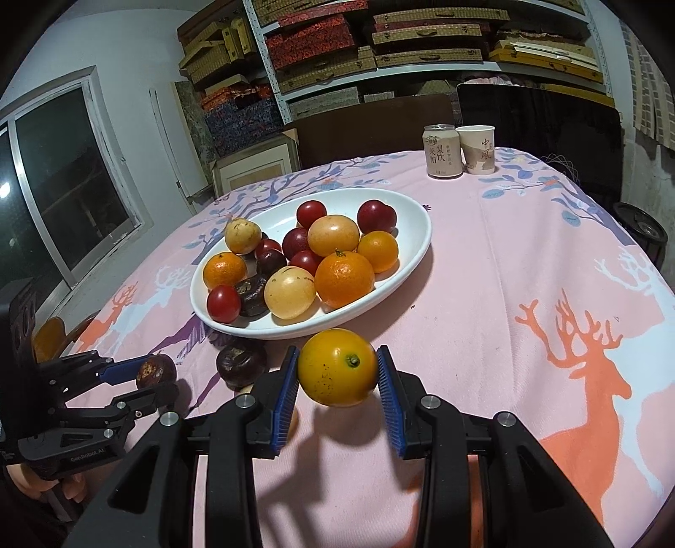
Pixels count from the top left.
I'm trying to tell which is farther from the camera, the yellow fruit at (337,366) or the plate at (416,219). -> The plate
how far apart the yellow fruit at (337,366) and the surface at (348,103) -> About 142.1 centimeters
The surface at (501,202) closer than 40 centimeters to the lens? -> Yes
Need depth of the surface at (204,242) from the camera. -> About 44.0 centimeters
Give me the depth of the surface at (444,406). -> About 7.0 centimeters
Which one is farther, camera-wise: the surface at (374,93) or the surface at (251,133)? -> The surface at (251,133)
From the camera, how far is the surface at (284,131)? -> About 122.0 centimeters
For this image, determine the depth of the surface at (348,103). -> About 111.5 centimeters
